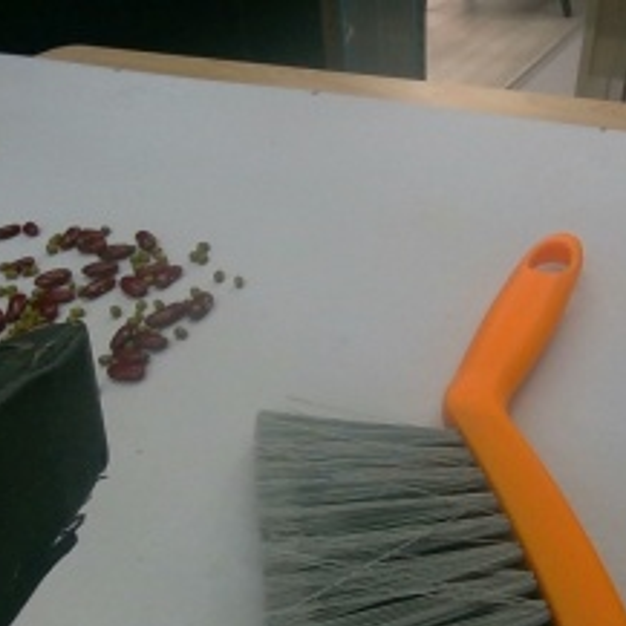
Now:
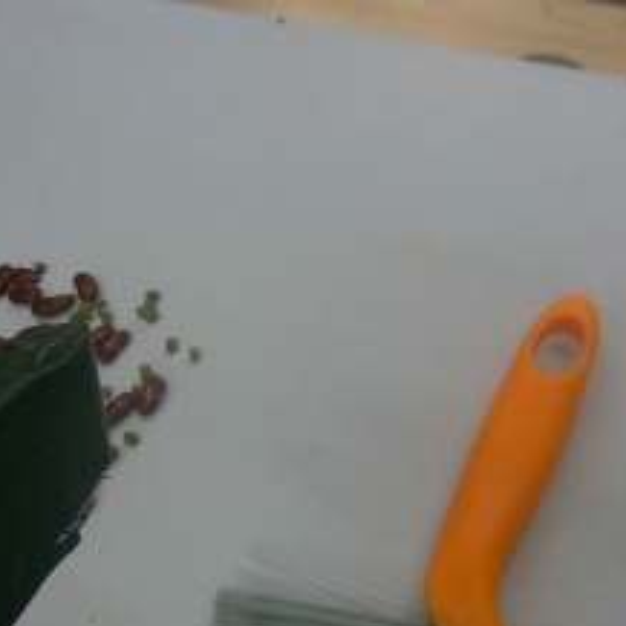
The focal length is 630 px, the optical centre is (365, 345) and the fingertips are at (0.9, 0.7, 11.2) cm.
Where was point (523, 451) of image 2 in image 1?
[525, 314]
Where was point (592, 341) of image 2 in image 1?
[579, 256]
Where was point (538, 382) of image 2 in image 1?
[535, 278]
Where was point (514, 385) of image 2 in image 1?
[515, 277]
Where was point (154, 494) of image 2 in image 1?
[200, 369]
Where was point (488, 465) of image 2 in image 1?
[496, 324]
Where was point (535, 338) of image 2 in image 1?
[531, 257]
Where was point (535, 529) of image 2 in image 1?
[537, 379]
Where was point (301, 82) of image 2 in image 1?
[332, 127]
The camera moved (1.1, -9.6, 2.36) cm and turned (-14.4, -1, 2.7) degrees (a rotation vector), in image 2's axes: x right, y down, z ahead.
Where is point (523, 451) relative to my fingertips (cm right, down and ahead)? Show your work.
Match in image 1: (525, 314)
Lens distortion: small
Corrected for the turn = (525, 314) rotated by (14.4, 1, -2.7) degrees = (539, 141)
Shift in y = 141 - 451 = -310 px
Pixels from centre = 141 - 345 = -204 px
Depth = (focal length * move down - pixels from centre * move ahead) / shift = (630 * (-9.6) - (-204) * 2.36) / (-310) = (-6048 - (-481.44)) / (-310) = -5566.56 / (-310) = 18.0 cm
Right of the camera = (x - centre x) * depth / focal length = (523 - 365) * 18.0 / 630 = 4.5 cm
Down from the camera = (y - centre y) * depth / focal length = (451 - 345) * 18.0 / 630 = 3.0 cm
From the fingertips = (right, down, depth) - fingertips = (4.5, 3.0, 18.0) - (0.9, 0.7, 11.2) = (3.6, 2.3, 6.8) cm
Between the fingers? no
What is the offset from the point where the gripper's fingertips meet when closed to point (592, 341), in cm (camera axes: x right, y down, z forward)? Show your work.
Match in image 1: (579, 256)
Lens distortion: small
Corrected for the turn = (579, 256) rotated by (14.4, 1, -2.7) degrees = (599, 72)
Shift in y = 72 - 341 = -269 px
Pixels from centre = 72 - 345 = -273 px
Depth = (focal length * move down - pixels from centre * move ahead) / shift = (630 * (-9.6) - (-273) * 2.36) / (-269) = (-6048 - (-644.28)) / (-269) = -5403.72 / (-269) = 20.1 cm
Right of the camera = (x - centre x) * depth / focal length = (592 - 365) * 20.1 / 630 = 7.2 cm
Down from the camera = (y - centre y) * depth / focal length = (341 - 345) * 20.1 / 630 = -0.1 cm
From the fingertips = (right, down, depth) - fingertips = (7.2, -0.1, 20.1) - (0.9, 0.7, 11.2) = (6.3, -0.8, 8.9) cm
Between the fingers? no
